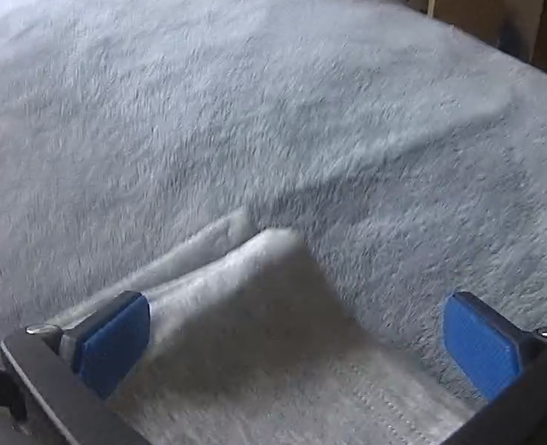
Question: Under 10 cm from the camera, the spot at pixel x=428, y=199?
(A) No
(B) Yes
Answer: (A) No

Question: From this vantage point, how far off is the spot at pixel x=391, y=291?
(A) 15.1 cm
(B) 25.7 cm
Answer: (B) 25.7 cm

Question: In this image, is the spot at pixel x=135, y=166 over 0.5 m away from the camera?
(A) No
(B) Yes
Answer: (A) No

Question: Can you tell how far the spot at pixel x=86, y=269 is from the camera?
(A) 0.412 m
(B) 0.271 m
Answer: (B) 0.271 m

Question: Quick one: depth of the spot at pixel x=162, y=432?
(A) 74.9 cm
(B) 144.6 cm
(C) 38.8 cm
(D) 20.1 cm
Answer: (D) 20.1 cm

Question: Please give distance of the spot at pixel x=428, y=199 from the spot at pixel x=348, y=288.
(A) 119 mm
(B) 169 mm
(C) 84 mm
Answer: (C) 84 mm

